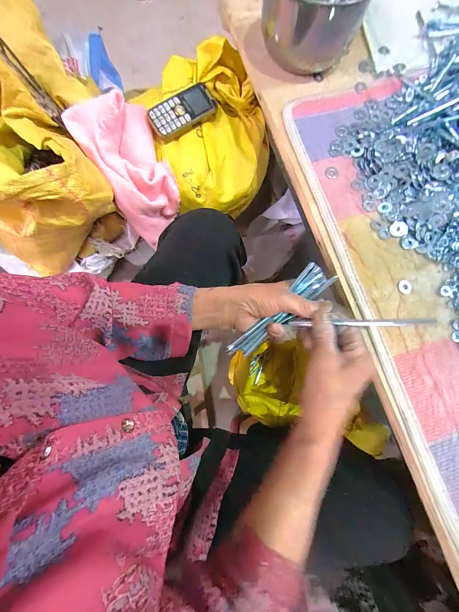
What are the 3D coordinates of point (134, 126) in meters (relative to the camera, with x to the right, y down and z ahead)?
(-0.170, -0.321, 0.406)

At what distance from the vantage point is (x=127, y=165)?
40.2 cm

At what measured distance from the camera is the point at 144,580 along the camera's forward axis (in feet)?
0.49

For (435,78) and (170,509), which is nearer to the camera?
(170,509)

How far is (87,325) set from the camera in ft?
0.95

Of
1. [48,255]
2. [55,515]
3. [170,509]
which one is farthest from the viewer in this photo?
[48,255]

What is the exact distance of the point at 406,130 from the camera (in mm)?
351

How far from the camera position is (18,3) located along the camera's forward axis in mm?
378

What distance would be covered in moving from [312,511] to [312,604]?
0.32 metres

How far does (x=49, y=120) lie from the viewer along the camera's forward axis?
37.5cm

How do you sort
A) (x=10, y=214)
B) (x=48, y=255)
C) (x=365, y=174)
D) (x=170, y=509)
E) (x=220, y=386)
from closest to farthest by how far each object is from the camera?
(x=170, y=509) → (x=10, y=214) → (x=365, y=174) → (x=48, y=255) → (x=220, y=386)

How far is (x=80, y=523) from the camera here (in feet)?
0.53

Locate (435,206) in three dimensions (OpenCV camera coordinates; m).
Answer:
(0.287, -0.139, 0.316)

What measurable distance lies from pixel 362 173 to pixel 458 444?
38.8cm

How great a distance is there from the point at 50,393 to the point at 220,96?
21.55 inches

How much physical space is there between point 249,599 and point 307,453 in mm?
120

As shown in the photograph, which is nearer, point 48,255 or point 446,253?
point 446,253

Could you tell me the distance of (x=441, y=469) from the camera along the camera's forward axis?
0.27 meters

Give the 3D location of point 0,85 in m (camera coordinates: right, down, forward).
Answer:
(-0.326, -0.315, 0.324)

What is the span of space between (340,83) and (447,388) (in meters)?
0.50

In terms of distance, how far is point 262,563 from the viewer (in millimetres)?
198

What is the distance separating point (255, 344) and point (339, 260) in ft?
0.56

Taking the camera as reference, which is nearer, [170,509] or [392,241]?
[170,509]
